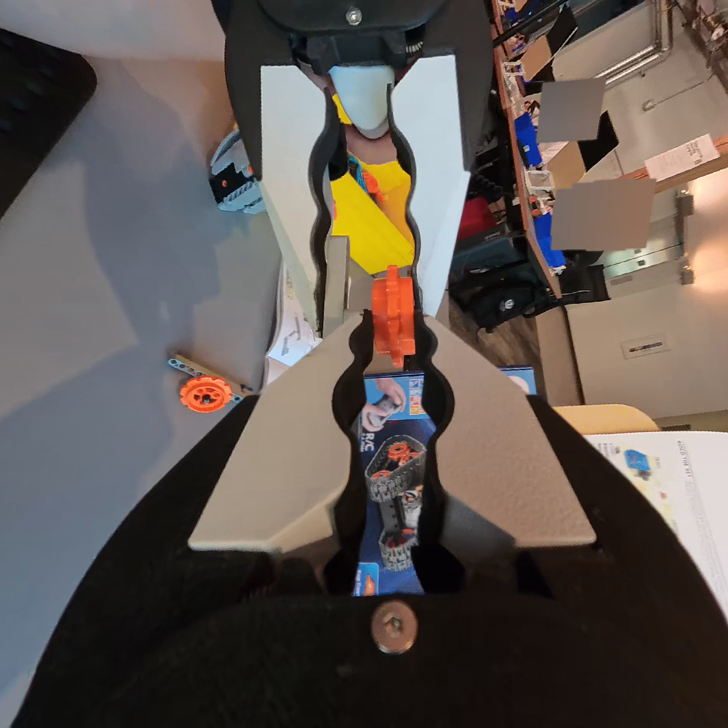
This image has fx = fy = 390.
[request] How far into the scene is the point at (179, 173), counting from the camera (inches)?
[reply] The point at (179, 173) sits about 16.0 inches away.
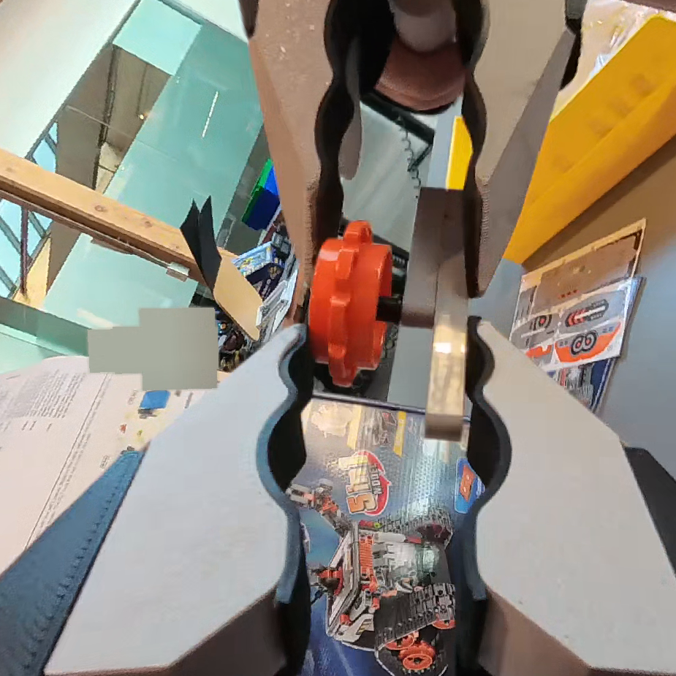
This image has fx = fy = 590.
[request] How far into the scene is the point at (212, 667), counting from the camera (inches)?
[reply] The point at (212, 667) sits about 2.6 inches away.
